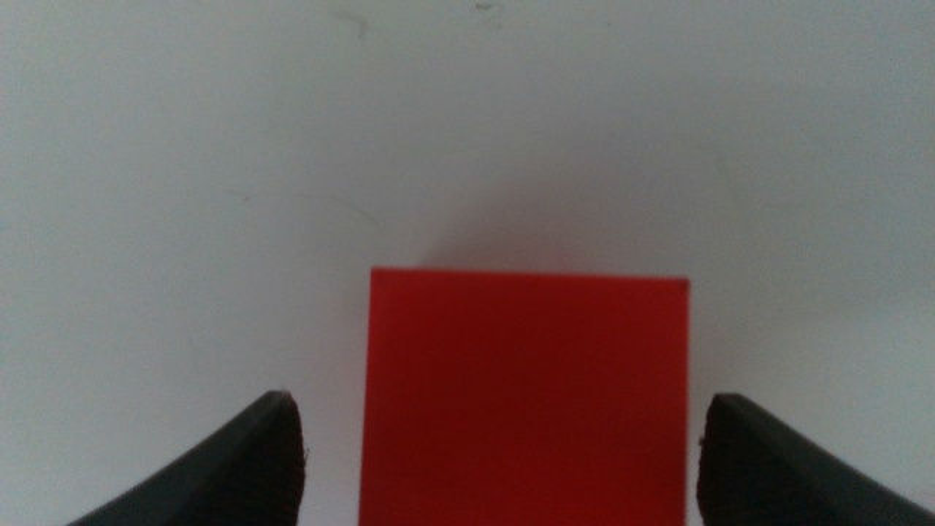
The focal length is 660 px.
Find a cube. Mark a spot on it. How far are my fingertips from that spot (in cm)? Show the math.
Where the fingertips would meet: pixel (504, 437), depth ≈ 11.9 cm
Cube: pixel (528, 395), depth ≈ 10.7 cm
Forward = object depth − fingertip depth = 10.7 − 11.9 = -1.2 cm
Right of the fingertips ≈ 0.3 cm
Down from the fingertips ≈ -1.0 cm
Total distance = √(forward² + right² + down²) = √((-1.2)² + 0.3² + (-1.0)²) = 1.6 cm
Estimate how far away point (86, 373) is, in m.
0.156
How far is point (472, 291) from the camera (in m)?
0.108
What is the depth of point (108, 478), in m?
0.155
